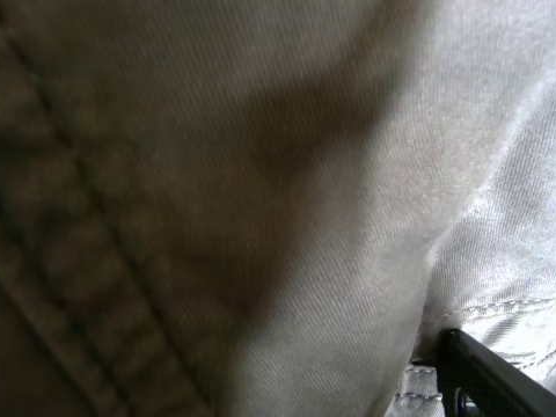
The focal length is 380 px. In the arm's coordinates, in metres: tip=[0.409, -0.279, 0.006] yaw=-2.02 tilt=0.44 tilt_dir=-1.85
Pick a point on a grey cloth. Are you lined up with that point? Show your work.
Grey cloth: at (278, 184)
Where the gripper would land: (318, 342)
Error right in the picture ≈ -0.013 m
Error up in the picture ≈ 0.047 m
Picture right, in the arm's axes = (cos(yaw), sin(yaw)) = (cos(-2.02), sin(-2.02)) = (-0.434, -0.901)
Picture up, in the arm's axes = (-sin(yaw), cos(yaw)) = (0.901, -0.434)
Move = error right × picture right + error up × picture up = -0.013 × (-0.434, -0.901) + 0.047 × (0.901, -0.434) = (0.048, -0.009) m
Goal = tip + move = (0.409, -0.279) + (0.048, -0.009) = (0.457, -0.288) m
Distance to move = √(0.048² + (-0.009)²) = 0.049 m
Lined up (within 0.02 m)? 0.049 ≥ 0.02, so no
